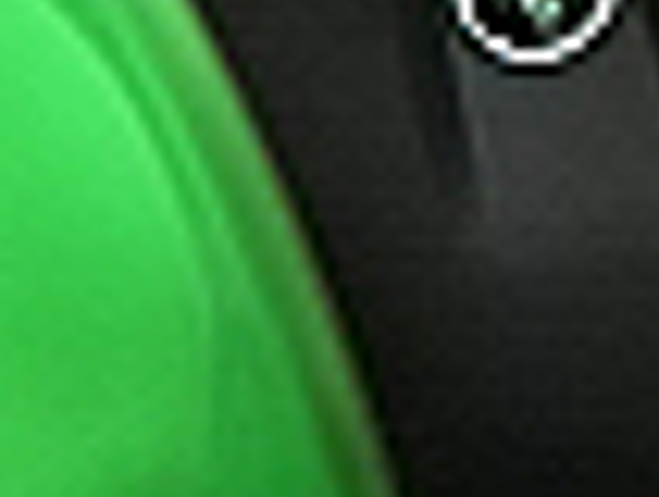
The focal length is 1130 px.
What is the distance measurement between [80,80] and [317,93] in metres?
0.303

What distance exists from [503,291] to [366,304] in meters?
0.046

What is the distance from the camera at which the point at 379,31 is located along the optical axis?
442 mm

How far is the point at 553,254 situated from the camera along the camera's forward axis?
42.2cm

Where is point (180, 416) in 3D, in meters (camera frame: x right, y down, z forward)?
(-0.018, 0.021, 0.139)

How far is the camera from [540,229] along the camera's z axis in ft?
1.389

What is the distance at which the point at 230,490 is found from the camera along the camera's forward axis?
13.0 cm

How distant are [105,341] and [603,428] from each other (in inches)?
11.47

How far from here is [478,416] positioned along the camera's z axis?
415 mm

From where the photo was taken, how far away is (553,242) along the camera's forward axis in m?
0.422

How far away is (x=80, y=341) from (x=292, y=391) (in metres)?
0.057

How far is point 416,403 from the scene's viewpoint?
41.8 centimetres

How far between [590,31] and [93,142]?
318 millimetres

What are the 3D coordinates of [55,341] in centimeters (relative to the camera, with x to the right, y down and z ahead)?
(-3.7, 1.3, 15.1)

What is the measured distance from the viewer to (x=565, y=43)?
43.0 centimetres

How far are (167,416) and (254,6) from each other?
0.333 metres

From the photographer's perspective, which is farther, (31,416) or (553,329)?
(553,329)

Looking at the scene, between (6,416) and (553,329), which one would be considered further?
(553,329)

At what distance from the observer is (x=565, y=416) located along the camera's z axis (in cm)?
41.2

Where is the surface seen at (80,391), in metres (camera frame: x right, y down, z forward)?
(-0.033, 0.019, 0.149)

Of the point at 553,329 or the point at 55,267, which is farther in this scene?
the point at 553,329
